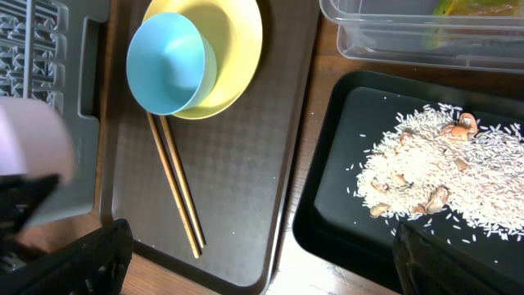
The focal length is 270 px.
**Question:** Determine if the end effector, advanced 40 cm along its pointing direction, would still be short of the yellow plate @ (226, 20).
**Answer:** No

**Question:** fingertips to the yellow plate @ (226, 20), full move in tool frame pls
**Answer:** The TCP reaches the yellow plate @ (226, 20) after a tool-frame translation of 4.3 cm left, 7.7 cm up and 29.1 cm forward.

